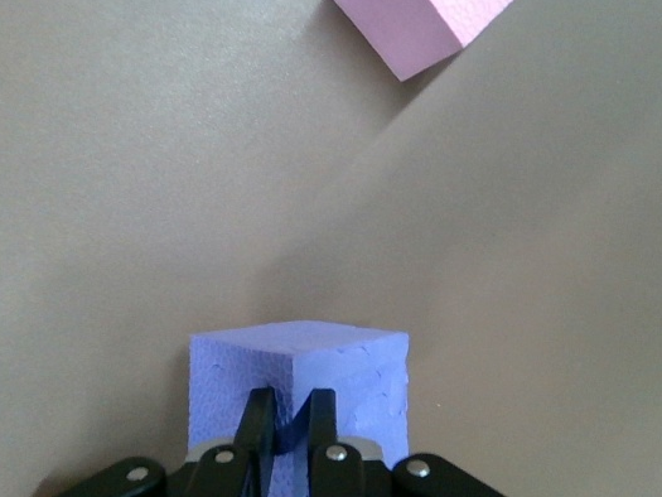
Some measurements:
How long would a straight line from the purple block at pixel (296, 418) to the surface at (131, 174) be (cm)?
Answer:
approx 13.4 cm
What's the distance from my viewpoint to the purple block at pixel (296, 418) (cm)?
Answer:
The camera is 15.2 cm from the purple block at pixel (296, 418).
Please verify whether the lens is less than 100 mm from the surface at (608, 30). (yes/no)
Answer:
No
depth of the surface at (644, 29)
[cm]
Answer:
I'd say 28.3 cm.
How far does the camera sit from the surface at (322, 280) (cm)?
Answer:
24.8 cm.
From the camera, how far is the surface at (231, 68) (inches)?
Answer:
It's 8.8 in away.
